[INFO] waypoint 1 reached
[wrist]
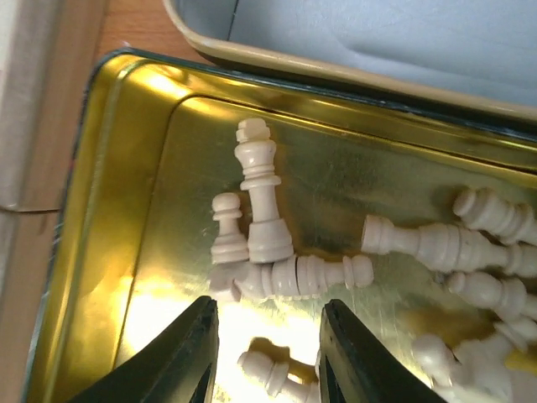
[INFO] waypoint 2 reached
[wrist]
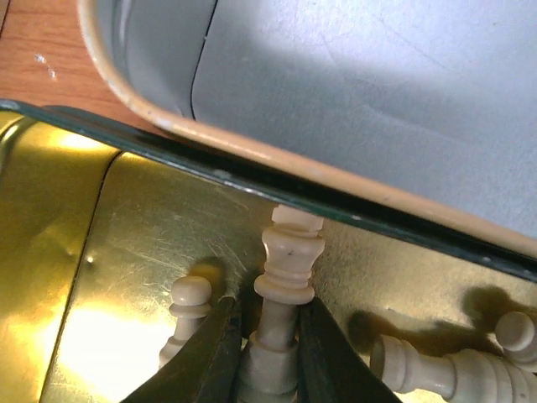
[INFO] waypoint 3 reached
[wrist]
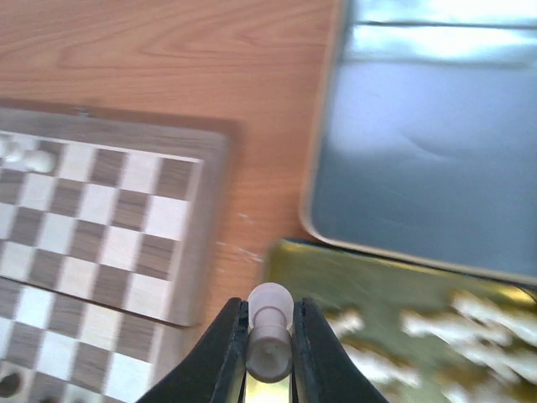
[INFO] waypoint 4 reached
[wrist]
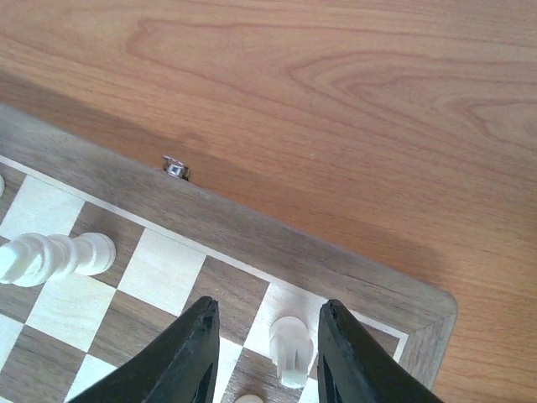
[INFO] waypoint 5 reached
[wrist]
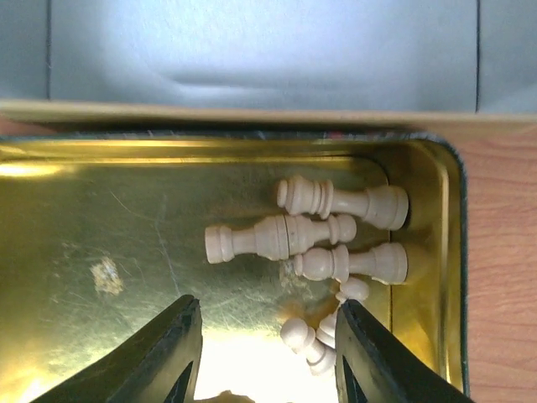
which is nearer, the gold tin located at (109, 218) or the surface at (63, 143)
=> Between the gold tin located at (109, 218) and the surface at (63, 143), the lens is nearest to the surface at (63, 143).
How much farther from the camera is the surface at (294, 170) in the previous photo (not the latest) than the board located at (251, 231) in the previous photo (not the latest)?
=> Relative to the board located at (251, 231) in the previous photo (not the latest), the surface at (294, 170) in the previous photo (not the latest) is further back by 2.8 cm.
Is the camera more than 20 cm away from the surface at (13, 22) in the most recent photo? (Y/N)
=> N
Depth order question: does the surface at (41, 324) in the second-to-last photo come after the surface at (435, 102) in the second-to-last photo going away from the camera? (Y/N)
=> N
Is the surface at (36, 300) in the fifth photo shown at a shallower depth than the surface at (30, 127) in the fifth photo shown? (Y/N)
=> N
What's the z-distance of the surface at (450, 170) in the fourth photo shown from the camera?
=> The surface at (450, 170) in the fourth photo shown sits 17.6 cm from the camera.
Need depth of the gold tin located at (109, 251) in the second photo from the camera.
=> Seen from the camera, the gold tin located at (109, 251) in the second photo lies at a depth of 10.1 cm.
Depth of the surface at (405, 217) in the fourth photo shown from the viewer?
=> The depth of the surface at (405, 217) in the fourth photo shown is 17.3 cm.
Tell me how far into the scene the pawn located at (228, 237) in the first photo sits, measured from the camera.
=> Relative to the camera, the pawn located at (228, 237) in the first photo sits at a depth of 12.9 cm.
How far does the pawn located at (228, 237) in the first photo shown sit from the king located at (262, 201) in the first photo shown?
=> The Euclidean distance from the king located at (262, 201) in the first photo shown to the pawn located at (228, 237) in the first photo shown measures 2.0 cm.
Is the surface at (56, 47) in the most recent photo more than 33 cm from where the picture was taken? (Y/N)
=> N
